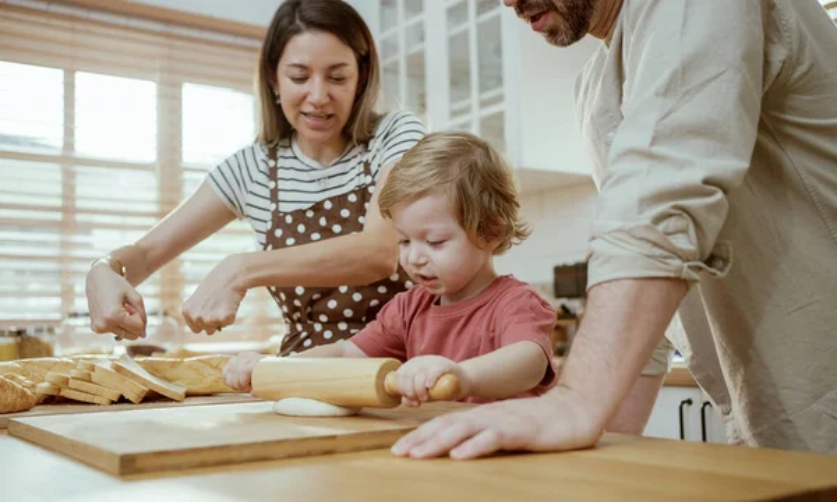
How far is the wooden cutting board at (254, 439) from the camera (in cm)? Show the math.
Opposite edges: (8, 434), (448, 405)
Physical size ≈ 37.0 cm
Size in the image = √((448 - 8)² + (434 - 405)²) = 441 px
Focal length ≈ 850 px
Distance from the camera = focal length · physical size / size in the image = 850 · 37.0 / 441 = 71.3 cm
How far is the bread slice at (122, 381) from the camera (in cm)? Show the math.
Opposite edges: (93, 370), (144, 396)
Physical size ≈ 7.4 cm
Size in the image = √((144 - 93)² + (396 - 370)²) = 57 px
Distance from the camera = focal length · physical size / size in the image = 850 · 7.4 / 57 = 110.4 cm
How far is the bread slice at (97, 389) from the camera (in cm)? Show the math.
Opposite edges: (68, 381), (119, 396)
Physical size ≈ 7.0 cm
Size in the image = √((119 - 68)² + (396 - 381)²) = 53 px
Distance from the camera = focal length · physical size / size in the image = 850 · 7.0 / 53 = 112.3 cm
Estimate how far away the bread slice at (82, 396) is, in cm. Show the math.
Opposite edges: (59, 391), (111, 403)
Physical size ≈ 6.9 cm
Size in the image = √((111 - 59)² + (403 - 391)²) = 53 px
Distance from the camera = focal length · physical size / size in the image = 850 · 6.9 / 53 = 110.7 cm
